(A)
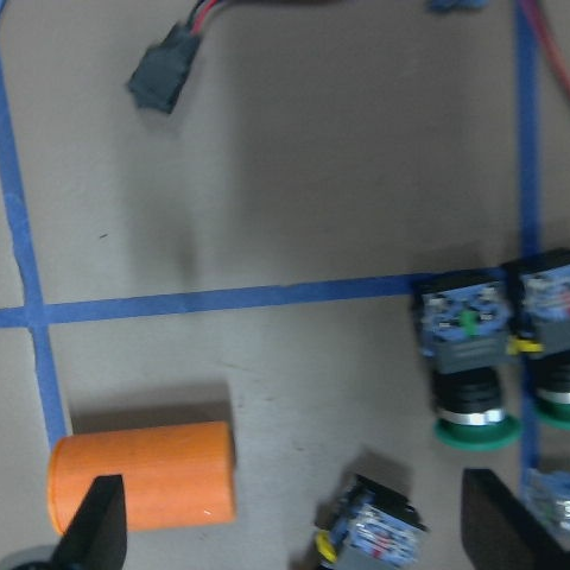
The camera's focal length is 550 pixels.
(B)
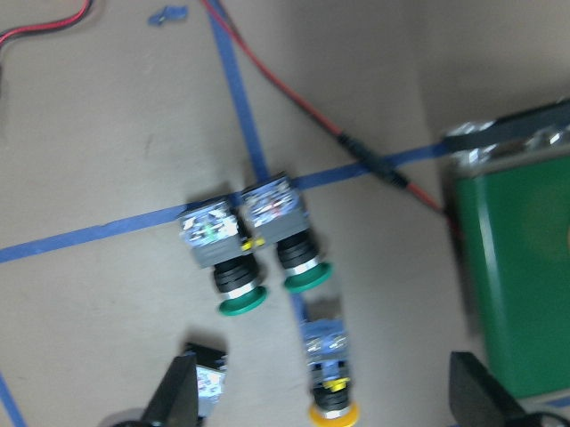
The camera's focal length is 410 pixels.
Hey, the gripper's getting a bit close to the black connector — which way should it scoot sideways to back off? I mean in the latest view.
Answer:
Left
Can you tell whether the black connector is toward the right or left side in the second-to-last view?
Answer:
Left
